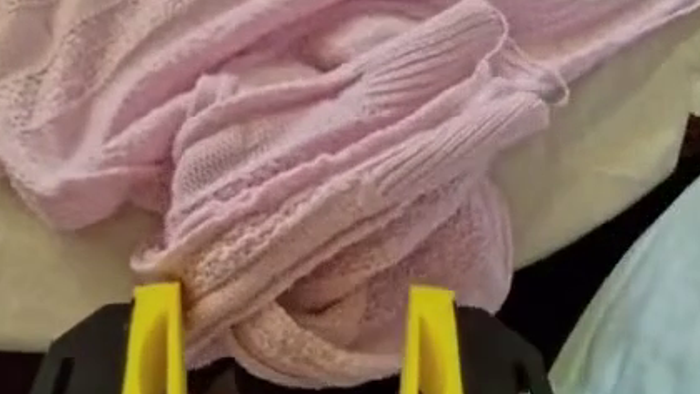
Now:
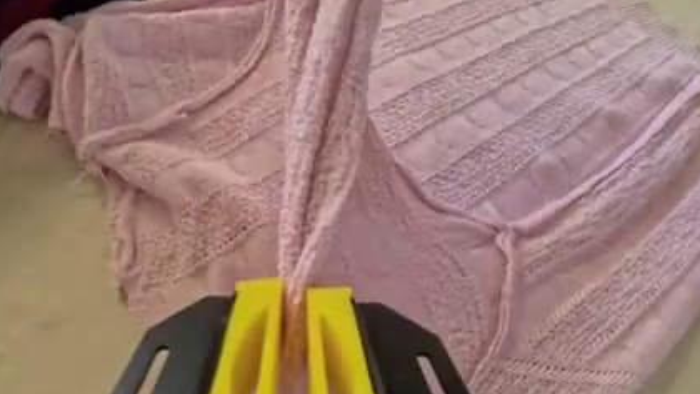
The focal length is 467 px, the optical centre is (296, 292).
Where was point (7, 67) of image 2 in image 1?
out of view
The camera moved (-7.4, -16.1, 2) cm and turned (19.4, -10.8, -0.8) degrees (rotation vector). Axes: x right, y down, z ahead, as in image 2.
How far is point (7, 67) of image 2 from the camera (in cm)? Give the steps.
Match in image 1: out of view, so can't triangulate
Estimated depth ≈ 27.2 cm
